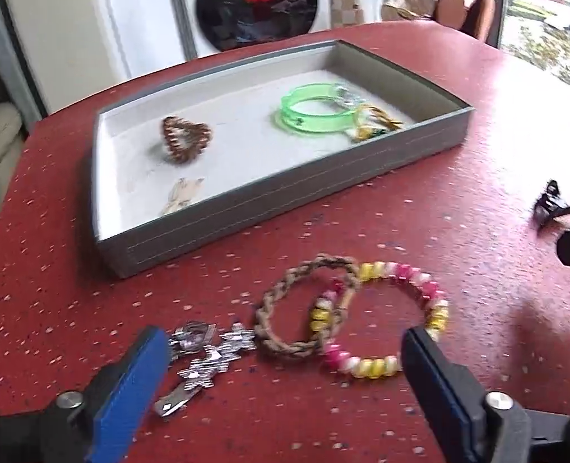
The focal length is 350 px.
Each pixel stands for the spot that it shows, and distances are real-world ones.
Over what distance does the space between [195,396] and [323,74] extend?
0.357 m

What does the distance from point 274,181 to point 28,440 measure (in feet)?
0.572

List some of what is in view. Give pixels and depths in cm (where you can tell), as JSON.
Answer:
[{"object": "red speckled worktop", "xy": [336, 441], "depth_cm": 12.9}, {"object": "braided tan bracelet", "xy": [306, 310]}]

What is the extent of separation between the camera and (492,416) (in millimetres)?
63

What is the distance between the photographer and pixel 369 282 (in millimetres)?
182

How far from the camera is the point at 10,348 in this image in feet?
0.555

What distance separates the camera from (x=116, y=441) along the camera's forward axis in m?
0.066

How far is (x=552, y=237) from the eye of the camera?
0.188m

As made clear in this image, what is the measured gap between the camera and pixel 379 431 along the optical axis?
12.9 centimetres

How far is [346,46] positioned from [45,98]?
3.202 feet

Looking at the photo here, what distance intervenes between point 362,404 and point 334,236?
0.102m

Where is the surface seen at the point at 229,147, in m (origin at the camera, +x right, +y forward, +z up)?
(-0.046, 0.279, 0.069)

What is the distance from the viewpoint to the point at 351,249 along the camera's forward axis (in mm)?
200

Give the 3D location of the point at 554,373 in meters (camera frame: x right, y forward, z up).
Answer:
(0.142, 0.129, -0.074)

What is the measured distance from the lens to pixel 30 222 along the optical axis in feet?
0.839

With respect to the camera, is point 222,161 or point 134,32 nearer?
point 222,161

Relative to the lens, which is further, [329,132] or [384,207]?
[329,132]

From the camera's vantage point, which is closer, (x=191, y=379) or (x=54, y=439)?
(x=54, y=439)
